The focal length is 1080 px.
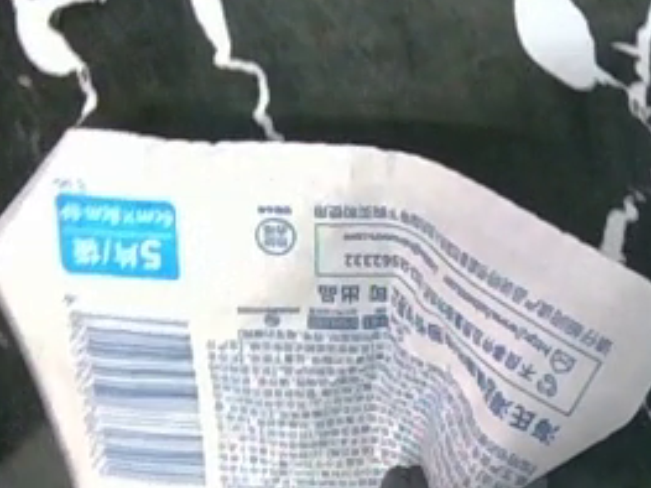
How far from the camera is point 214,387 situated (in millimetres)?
155

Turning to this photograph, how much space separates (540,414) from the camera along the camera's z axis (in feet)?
0.415

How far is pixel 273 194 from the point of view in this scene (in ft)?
0.467

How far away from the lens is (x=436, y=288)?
13.5 cm

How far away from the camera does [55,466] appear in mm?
187

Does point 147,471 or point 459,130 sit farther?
point 147,471

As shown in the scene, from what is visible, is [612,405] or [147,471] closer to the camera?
[612,405]

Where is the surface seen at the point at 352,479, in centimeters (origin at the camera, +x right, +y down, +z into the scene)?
(0.4, 3.4, 15.2)

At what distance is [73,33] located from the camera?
156mm

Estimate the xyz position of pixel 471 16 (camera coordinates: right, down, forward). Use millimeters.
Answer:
(19, -29, 138)

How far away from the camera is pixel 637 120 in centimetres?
13.6

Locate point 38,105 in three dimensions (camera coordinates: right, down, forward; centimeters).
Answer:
(-4.0, -1.9, 16.2)

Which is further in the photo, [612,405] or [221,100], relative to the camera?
[221,100]

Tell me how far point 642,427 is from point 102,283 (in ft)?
0.262

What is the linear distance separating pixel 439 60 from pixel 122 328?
0.191ft

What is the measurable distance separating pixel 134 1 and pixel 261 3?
0.058 feet

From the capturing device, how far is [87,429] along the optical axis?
0.165 m

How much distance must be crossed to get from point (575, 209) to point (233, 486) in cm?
6.5

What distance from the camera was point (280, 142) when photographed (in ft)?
0.463

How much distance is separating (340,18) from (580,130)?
0.034 meters

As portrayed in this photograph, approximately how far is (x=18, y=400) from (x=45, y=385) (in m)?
0.020
